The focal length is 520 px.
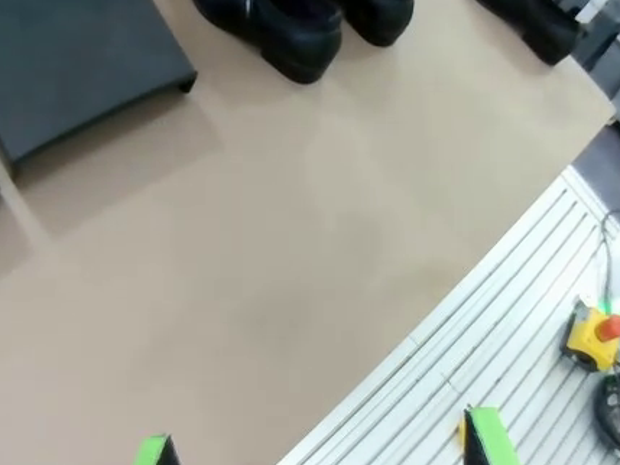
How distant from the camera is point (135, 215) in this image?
20.40 inches

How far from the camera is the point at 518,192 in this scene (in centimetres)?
68.7

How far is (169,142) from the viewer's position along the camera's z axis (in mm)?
564

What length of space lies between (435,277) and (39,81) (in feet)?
1.570

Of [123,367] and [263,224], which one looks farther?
[263,224]

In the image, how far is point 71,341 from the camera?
0.449m

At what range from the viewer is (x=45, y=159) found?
0.514 meters

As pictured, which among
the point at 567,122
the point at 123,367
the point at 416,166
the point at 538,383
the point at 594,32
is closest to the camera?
the point at 123,367

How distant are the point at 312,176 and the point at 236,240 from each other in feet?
0.400

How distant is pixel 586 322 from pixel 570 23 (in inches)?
20.17

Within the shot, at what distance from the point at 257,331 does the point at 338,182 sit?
20.2 cm

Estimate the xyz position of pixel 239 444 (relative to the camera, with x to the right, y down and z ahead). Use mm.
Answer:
(-66, 194, 454)

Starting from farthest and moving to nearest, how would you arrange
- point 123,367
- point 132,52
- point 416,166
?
point 416,166 → point 132,52 → point 123,367

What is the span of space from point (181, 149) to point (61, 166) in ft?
0.437

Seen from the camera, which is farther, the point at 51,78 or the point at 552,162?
the point at 552,162

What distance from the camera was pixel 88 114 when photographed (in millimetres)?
481

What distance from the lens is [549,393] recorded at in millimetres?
731

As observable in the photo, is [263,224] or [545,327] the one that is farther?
[545,327]

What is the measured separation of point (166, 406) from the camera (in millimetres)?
450

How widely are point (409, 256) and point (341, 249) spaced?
0.269 feet

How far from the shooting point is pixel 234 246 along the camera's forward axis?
53.6 cm

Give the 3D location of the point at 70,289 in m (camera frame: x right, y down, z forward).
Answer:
(-0.231, 0.051, 0.468)

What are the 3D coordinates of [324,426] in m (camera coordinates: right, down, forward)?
(0.018, 0.240, 0.621)
